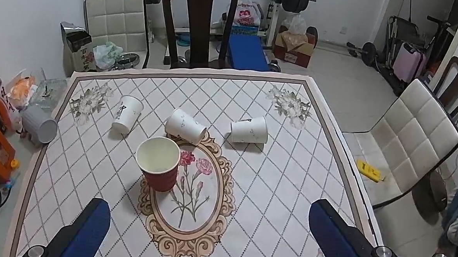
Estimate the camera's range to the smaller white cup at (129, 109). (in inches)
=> 24.3 in
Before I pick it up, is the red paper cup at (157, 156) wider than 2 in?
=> yes
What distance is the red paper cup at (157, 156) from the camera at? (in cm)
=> 48.4 cm
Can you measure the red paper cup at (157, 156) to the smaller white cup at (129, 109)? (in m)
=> 0.205 m
